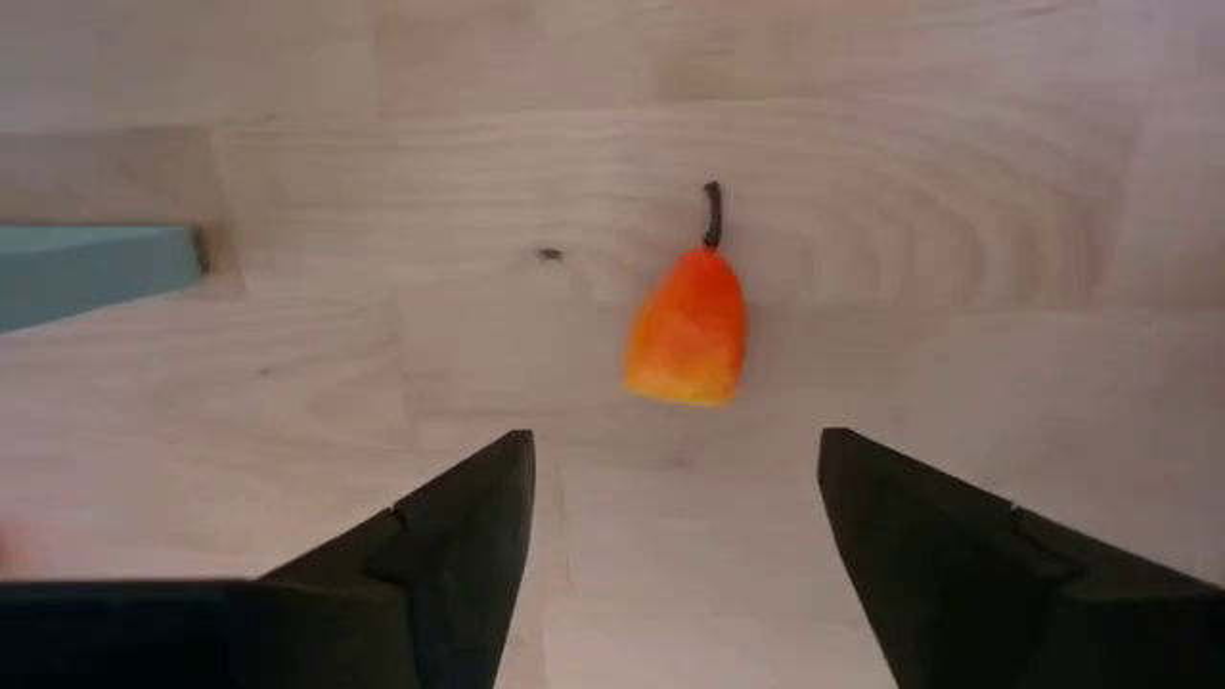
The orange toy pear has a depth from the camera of 134 millimetres.
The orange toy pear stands 26 millimetres high.
